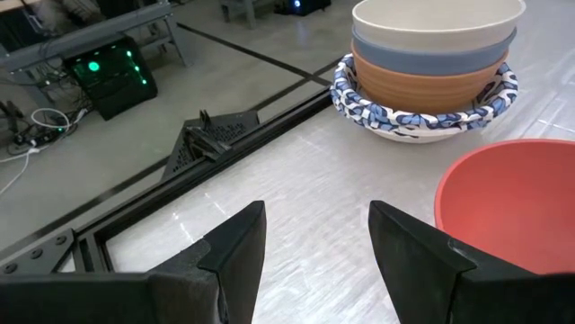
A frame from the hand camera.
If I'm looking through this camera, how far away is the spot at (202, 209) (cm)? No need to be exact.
32cm

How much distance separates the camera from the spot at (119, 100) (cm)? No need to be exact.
187cm

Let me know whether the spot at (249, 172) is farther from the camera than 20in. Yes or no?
no

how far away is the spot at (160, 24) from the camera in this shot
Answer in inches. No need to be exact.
83in

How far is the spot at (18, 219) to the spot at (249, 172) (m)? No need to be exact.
1.54m

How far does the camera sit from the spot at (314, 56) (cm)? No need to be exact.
208cm

